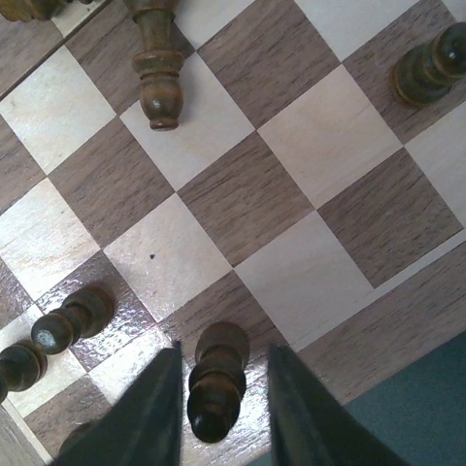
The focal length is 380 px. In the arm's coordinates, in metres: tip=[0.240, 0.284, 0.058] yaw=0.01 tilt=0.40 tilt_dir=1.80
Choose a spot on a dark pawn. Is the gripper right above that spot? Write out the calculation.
Dark pawn: at (424, 75)
Spot straight below the gripper: (225, 366)
Gap right in the picture ≈ 0.049 m
Gap up in the picture ≈ 0.072 m
Picture right, in the arm's axes = (cos(yaw), sin(yaw)) = (cos(0.01), sin(0.01)) = (1.000, 0.010)
Picture up, in the arm's axes = (-sin(yaw), cos(yaw)) = (-0.010, 1.000)
Move = gap right · picture right + gap up · picture up = 0.049 · (1.000, 0.010) + 0.072 · (-0.010, 1.000) = (0.048, 0.072) m
New position = tip + move = (0.240, 0.284) + (0.048, 0.072) = (0.288, 0.356) m
Length of the move = √(0.048² + 0.072²) = 0.087 m
Lined up (within 0.02 m)? 0.087 ≥ 0.02, so no
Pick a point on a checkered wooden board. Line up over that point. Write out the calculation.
Checkered wooden board: at (301, 193)
Spot straight below the gripper: (225, 366)
Gap right in the picture ≈ 0.020 m
Gap up in the picture ≈ 0.044 m
Picture right, in the arm's axes = (cos(yaw), sin(yaw)) = (cos(0.01), sin(0.01)) = (1.000, 0.010)
Picture up, in the arm's axes = (-sin(yaw), cos(yaw)) = (-0.010, 1.000)
Move = gap right · picture right + gap up · picture up = 0.020 · (1.000, 0.010) + 0.044 · (-0.010, 1.000) = (0.020, 0.044) m
New position = tip + move = (0.240, 0.284) + (0.020, 0.044) = (0.260, 0.328) m
Length of the move = √(0.020² + 0.044²) = 0.048 m
Lined up before the move (within 0.02 m)? 0.048 ≥ 0.02, so no
